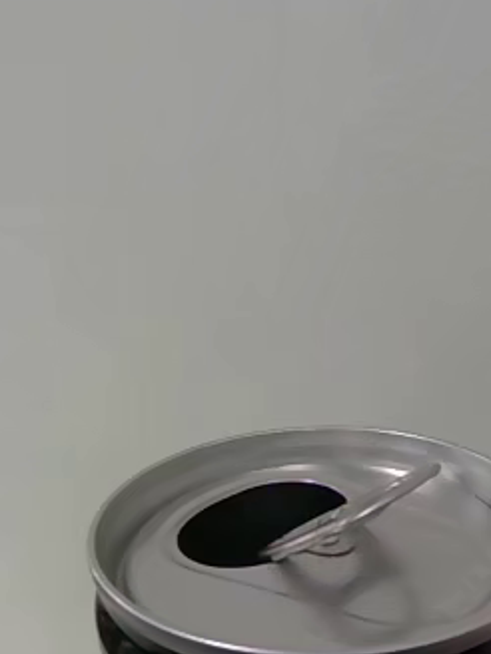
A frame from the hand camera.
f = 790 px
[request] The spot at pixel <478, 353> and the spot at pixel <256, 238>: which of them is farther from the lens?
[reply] spot at pixel <256, 238>
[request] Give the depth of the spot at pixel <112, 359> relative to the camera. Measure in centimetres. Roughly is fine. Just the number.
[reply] 36
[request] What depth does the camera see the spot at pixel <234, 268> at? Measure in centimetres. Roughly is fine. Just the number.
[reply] 30
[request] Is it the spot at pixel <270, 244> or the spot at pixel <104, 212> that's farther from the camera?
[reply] spot at pixel <104, 212>
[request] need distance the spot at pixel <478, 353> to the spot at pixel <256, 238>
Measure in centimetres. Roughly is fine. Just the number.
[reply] 9
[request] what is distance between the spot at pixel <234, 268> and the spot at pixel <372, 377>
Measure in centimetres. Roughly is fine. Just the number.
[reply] 7
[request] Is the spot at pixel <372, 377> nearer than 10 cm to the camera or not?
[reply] No
